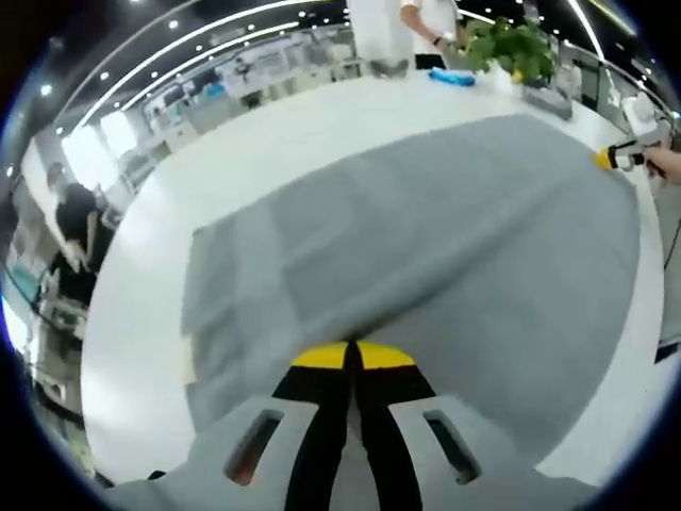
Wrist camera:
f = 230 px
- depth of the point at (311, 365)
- 0.087 m
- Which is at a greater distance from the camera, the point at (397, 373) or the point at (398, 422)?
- The point at (397, 373)
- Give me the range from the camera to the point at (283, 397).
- 0.065 m
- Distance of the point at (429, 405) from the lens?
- 0.059 m
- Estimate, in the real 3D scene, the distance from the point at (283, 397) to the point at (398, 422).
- 0.039 m
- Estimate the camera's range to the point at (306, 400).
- 0.065 m
